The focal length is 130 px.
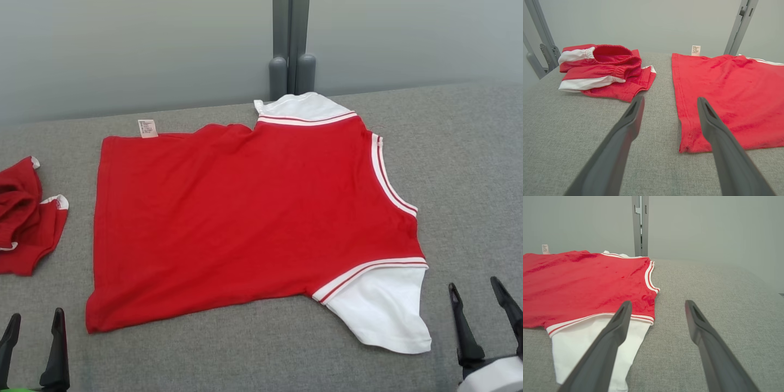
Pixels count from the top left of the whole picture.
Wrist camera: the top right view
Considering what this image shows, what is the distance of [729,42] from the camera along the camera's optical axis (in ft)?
2.122

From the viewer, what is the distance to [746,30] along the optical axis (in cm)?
60.2

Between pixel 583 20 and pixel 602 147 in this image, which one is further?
pixel 583 20

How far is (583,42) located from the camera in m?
0.727

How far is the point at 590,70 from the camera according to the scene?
0.242 meters

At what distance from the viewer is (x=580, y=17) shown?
65.1 cm

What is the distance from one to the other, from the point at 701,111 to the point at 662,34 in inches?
25.90

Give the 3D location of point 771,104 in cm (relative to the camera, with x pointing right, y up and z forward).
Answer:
(22.5, -1.3, 22.8)

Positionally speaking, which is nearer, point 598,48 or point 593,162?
point 593,162

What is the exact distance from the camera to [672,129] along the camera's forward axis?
7.96 inches

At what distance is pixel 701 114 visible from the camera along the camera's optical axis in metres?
0.090

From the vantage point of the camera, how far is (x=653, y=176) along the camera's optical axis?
0.527ft

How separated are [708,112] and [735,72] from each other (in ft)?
0.990

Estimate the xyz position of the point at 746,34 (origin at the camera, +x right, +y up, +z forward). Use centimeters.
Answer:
(47.5, 32.2, 61.5)

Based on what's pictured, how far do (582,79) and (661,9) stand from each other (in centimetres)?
53.5

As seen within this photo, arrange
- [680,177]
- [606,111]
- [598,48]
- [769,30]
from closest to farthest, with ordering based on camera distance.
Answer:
[680,177], [606,111], [598,48], [769,30]

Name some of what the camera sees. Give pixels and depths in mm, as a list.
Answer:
- shorts (603, 71): 234 mm

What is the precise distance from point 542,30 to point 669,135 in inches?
34.18
